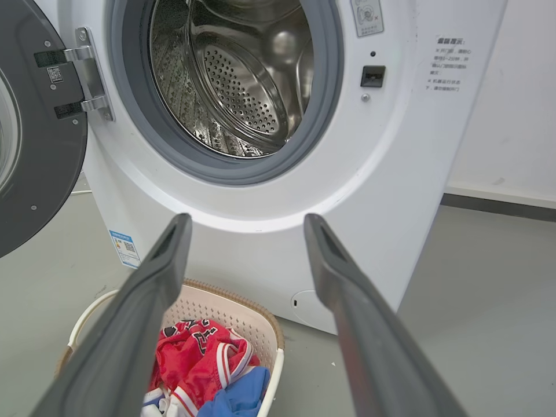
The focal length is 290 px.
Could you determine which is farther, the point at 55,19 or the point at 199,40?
the point at 199,40

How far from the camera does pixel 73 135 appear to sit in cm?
41.5

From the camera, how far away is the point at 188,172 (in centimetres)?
47.5

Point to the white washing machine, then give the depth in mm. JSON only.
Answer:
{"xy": [395, 174], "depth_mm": 354}

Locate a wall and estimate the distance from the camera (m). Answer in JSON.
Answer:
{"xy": [540, 86], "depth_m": 0.751}

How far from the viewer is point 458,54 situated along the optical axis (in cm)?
27.4

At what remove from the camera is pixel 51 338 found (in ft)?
1.827

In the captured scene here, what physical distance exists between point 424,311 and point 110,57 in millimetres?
772

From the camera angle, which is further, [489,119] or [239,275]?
[489,119]

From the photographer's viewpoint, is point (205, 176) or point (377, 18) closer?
point (377, 18)

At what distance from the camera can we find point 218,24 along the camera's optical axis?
0.693 meters

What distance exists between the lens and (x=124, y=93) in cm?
42.7

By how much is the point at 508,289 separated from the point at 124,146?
2.935 feet

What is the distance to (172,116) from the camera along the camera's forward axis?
0.490m

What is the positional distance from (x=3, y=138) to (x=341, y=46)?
1.484 feet

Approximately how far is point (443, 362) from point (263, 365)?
0.347 m

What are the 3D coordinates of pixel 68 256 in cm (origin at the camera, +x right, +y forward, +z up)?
(-61.5, 76.6, -14.1)

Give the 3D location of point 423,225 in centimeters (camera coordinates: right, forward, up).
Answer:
(17.9, 38.1, -2.0)

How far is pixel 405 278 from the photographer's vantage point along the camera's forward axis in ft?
1.441

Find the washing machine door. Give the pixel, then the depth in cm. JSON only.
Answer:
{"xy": [48, 145], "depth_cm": 39.0}
